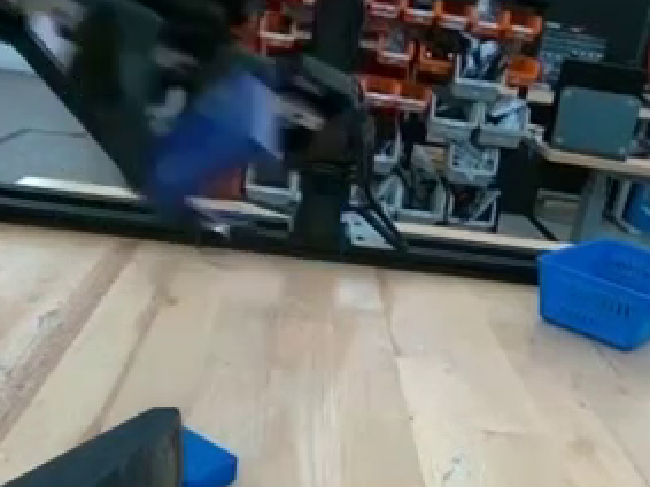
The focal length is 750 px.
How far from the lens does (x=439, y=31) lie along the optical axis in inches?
88.94

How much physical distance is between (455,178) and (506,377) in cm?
189.8

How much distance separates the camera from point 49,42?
1.081 feet

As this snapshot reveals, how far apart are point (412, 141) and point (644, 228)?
45.50 inches

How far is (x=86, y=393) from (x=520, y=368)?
321mm

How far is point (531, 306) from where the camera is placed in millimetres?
710

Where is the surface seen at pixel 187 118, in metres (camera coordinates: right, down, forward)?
(-0.058, -0.052, 0.322)

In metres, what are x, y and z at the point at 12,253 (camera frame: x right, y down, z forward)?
(-0.279, 0.010, 0.672)

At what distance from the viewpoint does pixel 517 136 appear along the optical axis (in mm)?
2261

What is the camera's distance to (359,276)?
728 mm

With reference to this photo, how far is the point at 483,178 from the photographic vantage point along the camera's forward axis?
7.848 feet

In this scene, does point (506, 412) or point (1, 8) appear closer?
point (1, 8)

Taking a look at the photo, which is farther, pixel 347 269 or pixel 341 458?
pixel 347 269

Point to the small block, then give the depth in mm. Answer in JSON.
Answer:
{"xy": [207, 467], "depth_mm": 375}

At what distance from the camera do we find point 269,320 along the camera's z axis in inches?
23.78

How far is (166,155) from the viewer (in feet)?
1.035

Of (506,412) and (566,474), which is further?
(506,412)

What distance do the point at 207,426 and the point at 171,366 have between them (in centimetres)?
7.8
